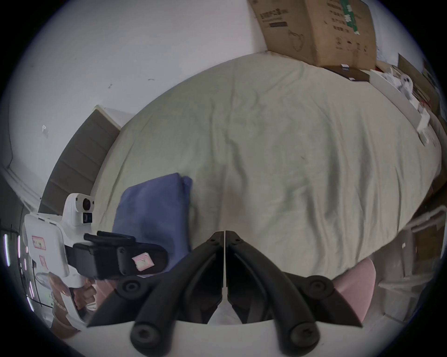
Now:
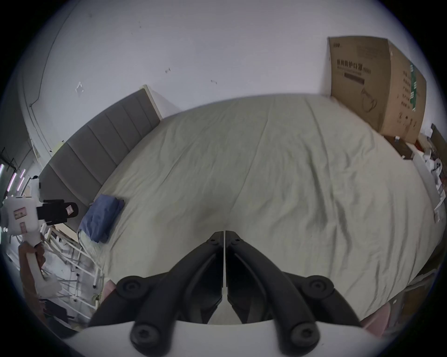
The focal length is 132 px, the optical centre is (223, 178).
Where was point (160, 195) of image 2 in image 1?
[117, 189]
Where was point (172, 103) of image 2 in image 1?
[125, 112]
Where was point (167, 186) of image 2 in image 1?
[121, 181]
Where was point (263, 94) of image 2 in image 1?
[199, 73]
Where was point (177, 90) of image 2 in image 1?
[124, 98]
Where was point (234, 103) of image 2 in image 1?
[172, 90]
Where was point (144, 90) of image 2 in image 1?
[97, 110]
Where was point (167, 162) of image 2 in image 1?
[121, 163]
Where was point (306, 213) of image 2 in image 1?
[200, 163]
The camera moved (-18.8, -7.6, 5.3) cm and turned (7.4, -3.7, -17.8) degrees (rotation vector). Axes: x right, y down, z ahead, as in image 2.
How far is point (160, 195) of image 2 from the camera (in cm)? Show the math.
Match in image 1: (117, 189)
Lens distortion: too large to triangulate
Estimated depth ≈ 36.8 cm
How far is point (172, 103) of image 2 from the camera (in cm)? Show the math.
Match in image 1: (125, 112)
Lens distortion: too large to triangulate
Estimated depth ≈ 99.4 cm
